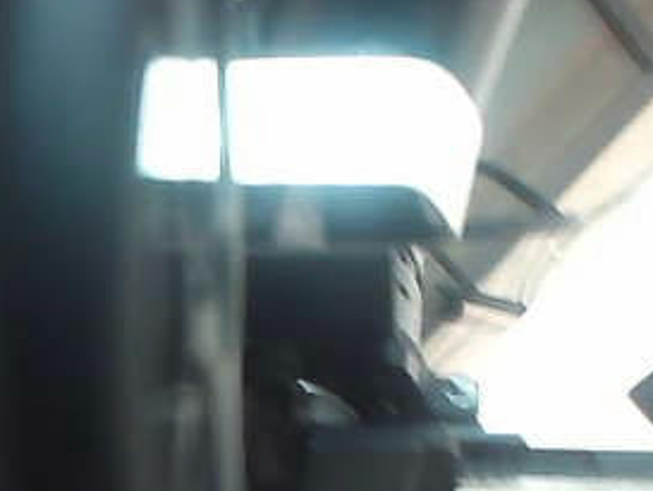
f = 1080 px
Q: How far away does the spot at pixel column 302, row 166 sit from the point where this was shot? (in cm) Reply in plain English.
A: Along the camera's viewing axis, the spot at pixel column 302, row 166 is 19.4 centimetres out.
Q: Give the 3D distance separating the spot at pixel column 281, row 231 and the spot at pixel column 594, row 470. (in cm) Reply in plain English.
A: The 3D distance between the spot at pixel column 281, row 231 and the spot at pixel column 594, row 470 comes to 9.3 centimetres.
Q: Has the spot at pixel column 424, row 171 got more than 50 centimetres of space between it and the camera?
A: no
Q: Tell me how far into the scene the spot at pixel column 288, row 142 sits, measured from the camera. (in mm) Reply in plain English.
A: From where the picture was taken, the spot at pixel column 288, row 142 is about 195 millimetres away.
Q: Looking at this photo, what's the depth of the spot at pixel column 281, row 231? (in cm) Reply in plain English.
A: The depth of the spot at pixel column 281, row 231 is 20.4 centimetres.
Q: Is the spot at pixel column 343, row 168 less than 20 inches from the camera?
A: yes
